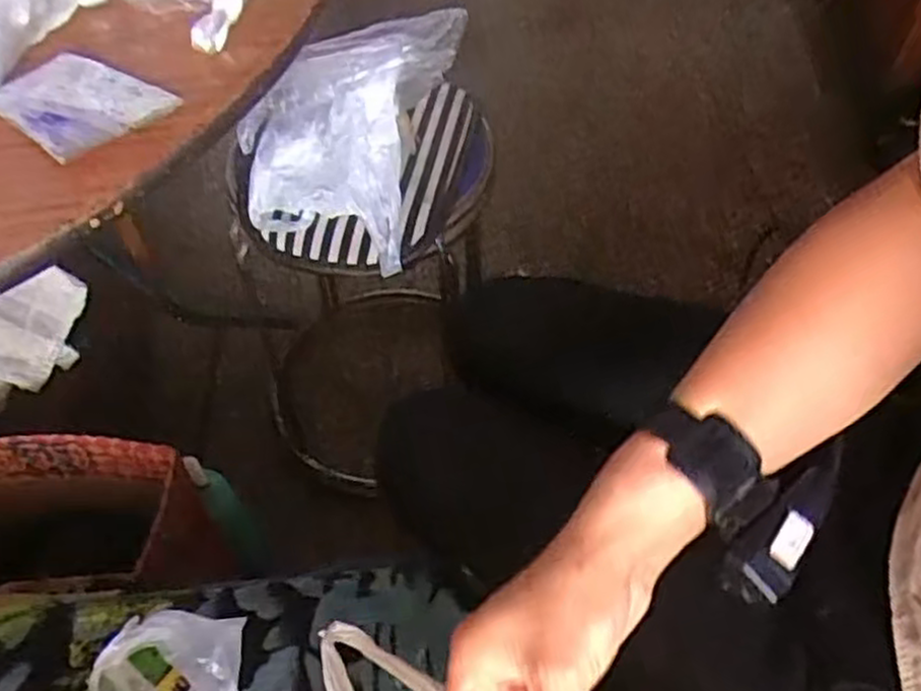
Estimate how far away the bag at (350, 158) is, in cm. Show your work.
Endpoints: (456, 6), (384, 277)
Actual span ≈ 29.1 cm
Span in pixels = √((456 - 384)² + (277 - 6)²) = 280 px
Focal length ≈ 800 px
Depth = focal length × actual span / span in pixels = 800 × 29.1 / 280 = 83.1 cm
